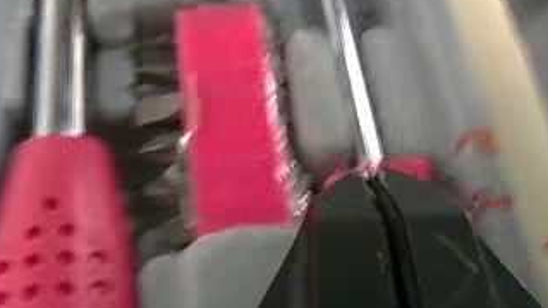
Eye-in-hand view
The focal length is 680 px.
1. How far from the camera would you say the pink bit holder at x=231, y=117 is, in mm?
112 mm
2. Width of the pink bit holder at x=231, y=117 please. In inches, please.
0.7 in
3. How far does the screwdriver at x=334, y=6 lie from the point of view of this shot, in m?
0.129 m
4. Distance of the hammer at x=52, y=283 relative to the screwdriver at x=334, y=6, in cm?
7.0 cm
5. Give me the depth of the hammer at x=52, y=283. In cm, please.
9.5 cm
